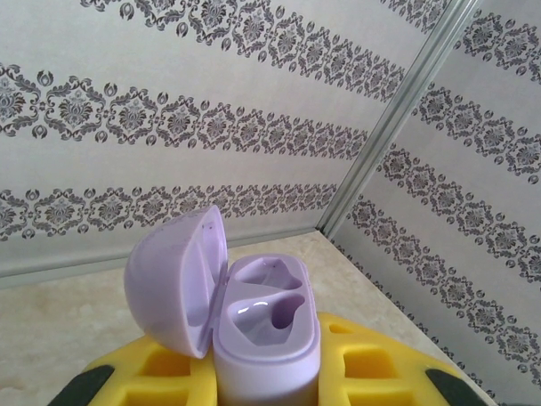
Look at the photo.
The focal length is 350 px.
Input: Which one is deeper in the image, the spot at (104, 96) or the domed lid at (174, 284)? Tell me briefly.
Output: The spot at (104, 96) is deeper.
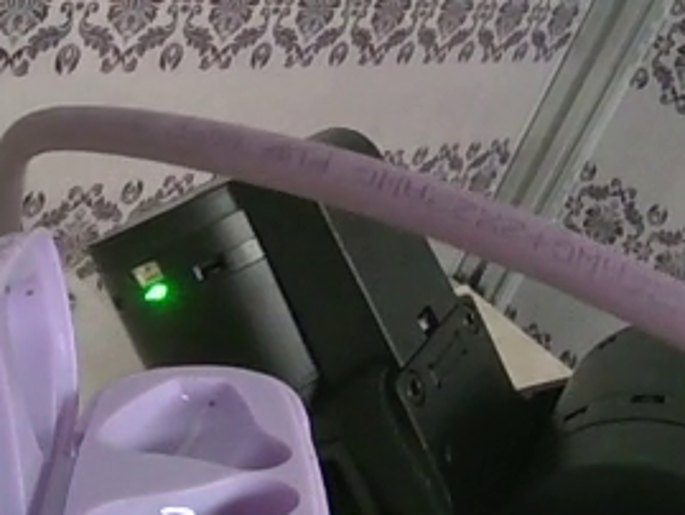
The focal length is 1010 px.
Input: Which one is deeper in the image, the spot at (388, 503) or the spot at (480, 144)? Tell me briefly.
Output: The spot at (480, 144) is deeper.
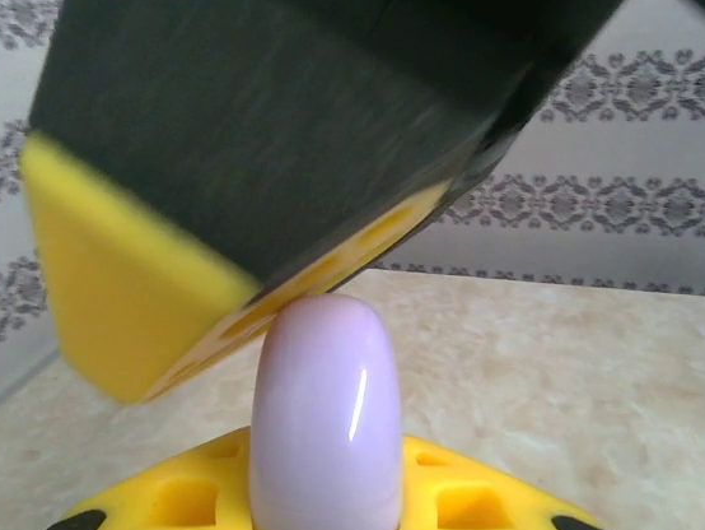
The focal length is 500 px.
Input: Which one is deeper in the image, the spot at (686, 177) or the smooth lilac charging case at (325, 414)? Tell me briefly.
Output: The spot at (686, 177) is deeper.
